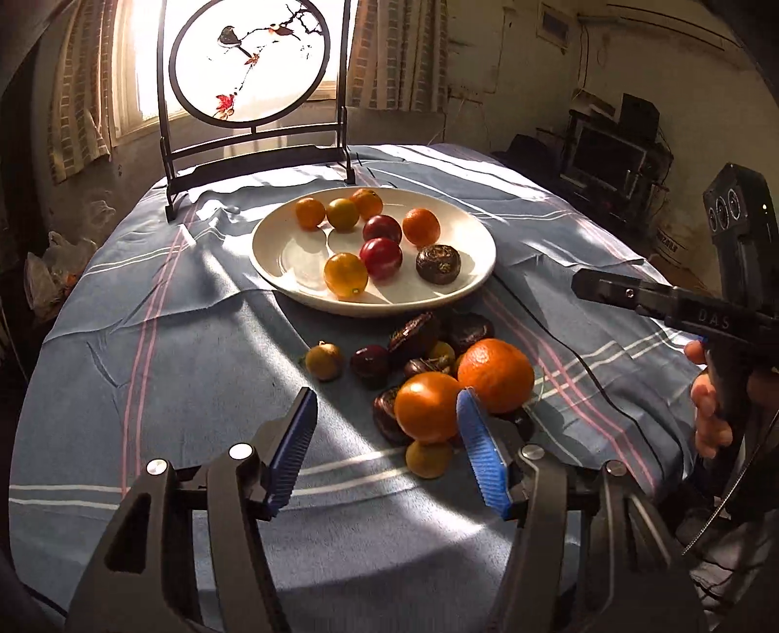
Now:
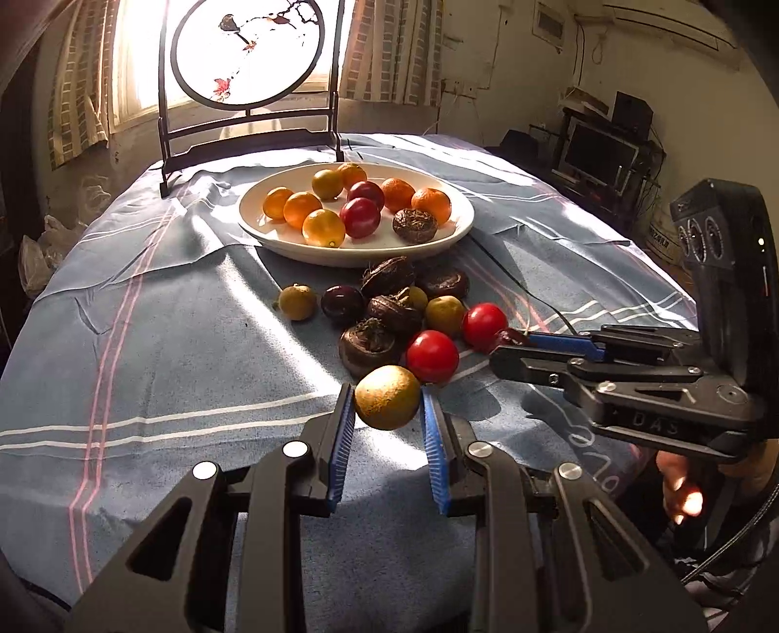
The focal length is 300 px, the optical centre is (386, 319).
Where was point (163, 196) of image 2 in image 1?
[170, 220]
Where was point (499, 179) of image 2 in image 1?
[513, 195]
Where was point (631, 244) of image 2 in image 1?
[644, 262]
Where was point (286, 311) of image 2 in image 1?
[313, 370]
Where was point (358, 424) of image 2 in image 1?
[396, 488]
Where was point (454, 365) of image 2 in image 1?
hidden
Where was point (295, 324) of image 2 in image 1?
[323, 383]
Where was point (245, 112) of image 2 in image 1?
[250, 130]
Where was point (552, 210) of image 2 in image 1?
[567, 229]
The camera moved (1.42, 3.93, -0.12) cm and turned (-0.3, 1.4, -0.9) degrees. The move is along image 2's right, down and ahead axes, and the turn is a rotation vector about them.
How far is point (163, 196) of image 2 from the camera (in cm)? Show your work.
Same point in image 1: (170, 220)
Lens distortion: too large to triangulate
Estimated depth ≈ 38.6 cm
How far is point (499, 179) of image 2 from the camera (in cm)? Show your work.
Same point in image 1: (513, 195)
Lens distortion: too large to triangulate
Estimated depth ≈ 53.9 cm
